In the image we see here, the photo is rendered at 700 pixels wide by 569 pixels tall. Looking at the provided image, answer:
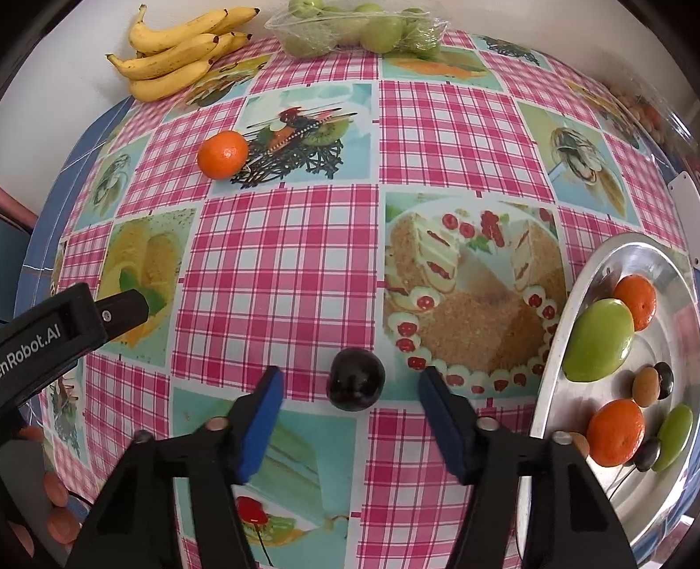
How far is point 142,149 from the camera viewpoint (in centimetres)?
20.9

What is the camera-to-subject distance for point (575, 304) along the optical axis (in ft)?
0.30

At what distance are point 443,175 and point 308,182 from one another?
0.275 ft

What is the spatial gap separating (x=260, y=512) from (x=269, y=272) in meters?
0.14

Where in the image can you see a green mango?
(600, 340)

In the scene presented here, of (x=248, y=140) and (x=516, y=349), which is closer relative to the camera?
(x=516, y=349)

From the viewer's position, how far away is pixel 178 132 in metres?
0.20

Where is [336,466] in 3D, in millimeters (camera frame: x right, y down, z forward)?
(-6, 90, 113)

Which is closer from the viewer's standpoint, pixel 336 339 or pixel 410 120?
pixel 336 339

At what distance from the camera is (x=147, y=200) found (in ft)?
0.59

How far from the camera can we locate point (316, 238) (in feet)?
0.49

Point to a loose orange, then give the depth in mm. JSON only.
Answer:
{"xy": [222, 155], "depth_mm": 148}

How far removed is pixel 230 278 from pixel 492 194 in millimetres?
166

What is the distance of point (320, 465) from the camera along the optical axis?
0.373ft

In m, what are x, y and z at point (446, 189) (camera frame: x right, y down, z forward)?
(0.058, -0.058, 0.149)

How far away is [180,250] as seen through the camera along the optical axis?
0.525ft

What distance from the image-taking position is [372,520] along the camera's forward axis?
10.1 cm

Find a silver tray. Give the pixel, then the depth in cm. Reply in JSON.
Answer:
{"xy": [566, 316], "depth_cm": 9.0}

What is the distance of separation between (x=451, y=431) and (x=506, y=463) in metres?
0.02

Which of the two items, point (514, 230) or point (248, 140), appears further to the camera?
point (248, 140)

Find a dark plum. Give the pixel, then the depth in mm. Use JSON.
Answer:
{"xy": [356, 386], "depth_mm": 104}
